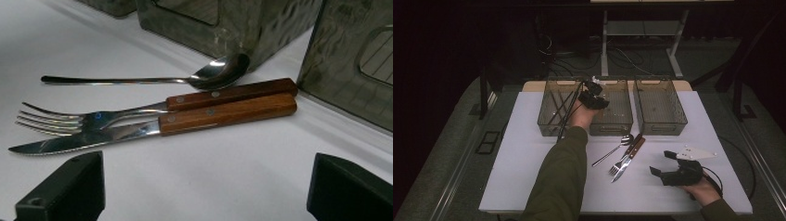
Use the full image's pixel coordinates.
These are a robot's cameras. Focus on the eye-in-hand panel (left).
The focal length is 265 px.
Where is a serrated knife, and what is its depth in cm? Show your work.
Position in the image: (166, 128)
Edges: (15, 152), (294, 102)
Span in pixels = √((294 - 15)² + (152 - 102)²) = 283 px
Real span ≈ 19.7 cm
Depth = focal length × real span / span in pixels = 265 × 19.7 / 283 = 18.4 cm
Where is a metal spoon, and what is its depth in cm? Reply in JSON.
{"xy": [219, 74], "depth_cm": 20.6}
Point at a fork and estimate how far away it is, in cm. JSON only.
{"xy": [166, 108], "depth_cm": 19.6}
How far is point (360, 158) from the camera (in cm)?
16.0
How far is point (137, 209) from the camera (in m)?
0.15
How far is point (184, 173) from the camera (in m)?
0.16
